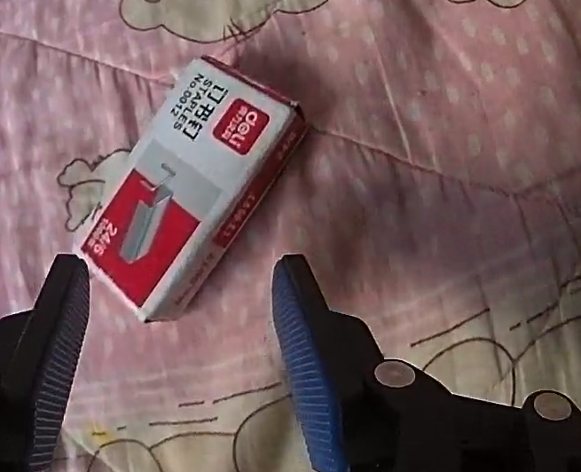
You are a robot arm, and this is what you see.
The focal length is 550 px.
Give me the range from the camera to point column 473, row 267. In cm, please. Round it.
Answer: About 13 centimetres.
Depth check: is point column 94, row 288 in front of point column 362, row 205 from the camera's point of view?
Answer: No.
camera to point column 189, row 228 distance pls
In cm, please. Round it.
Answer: About 14 centimetres.
